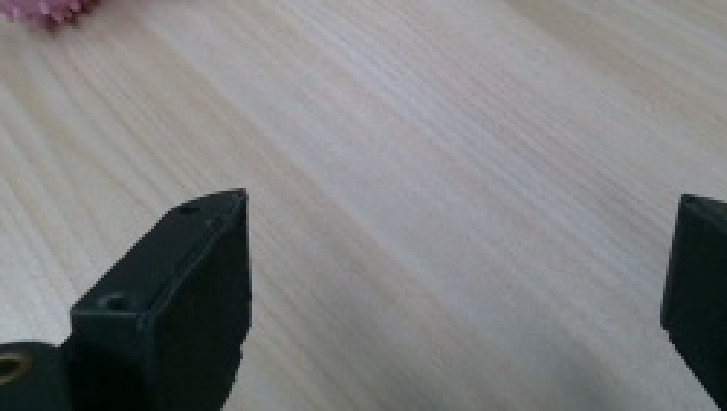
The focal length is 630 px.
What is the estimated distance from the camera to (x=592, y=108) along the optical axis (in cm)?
15.1

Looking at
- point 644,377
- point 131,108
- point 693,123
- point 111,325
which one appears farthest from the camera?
point 131,108

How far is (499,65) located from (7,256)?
5.05 inches

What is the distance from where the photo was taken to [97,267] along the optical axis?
5.82 inches

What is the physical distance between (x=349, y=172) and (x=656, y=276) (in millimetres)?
72

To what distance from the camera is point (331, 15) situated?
174 mm

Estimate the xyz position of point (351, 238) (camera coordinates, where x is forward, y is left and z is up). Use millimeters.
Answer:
(143, 2, -7)

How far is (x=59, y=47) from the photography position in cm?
18.1

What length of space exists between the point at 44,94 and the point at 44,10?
2.3cm

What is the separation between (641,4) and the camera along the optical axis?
6.42 inches

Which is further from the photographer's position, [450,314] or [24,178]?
[24,178]

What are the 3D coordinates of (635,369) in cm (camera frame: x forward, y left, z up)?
(12.3, -5.4, -3.2)

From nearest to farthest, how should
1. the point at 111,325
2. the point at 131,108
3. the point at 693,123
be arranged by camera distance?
the point at 111,325 < the point at 693,123 < the point at 131,108

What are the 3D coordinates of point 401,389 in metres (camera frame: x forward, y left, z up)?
(0.127, -0.008, -0.037)

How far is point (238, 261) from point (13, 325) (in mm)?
84

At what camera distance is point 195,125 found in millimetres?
163

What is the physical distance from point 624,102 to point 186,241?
0.115 metres

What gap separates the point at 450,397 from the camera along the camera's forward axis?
0.125 meters

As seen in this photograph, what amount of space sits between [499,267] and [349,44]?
0.242 feet

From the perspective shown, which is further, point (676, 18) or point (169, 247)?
point (676, 18)

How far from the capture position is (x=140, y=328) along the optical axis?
0.209 ft

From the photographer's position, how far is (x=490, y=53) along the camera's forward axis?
0.162 meters

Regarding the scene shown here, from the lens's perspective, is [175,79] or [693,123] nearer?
[693,123]
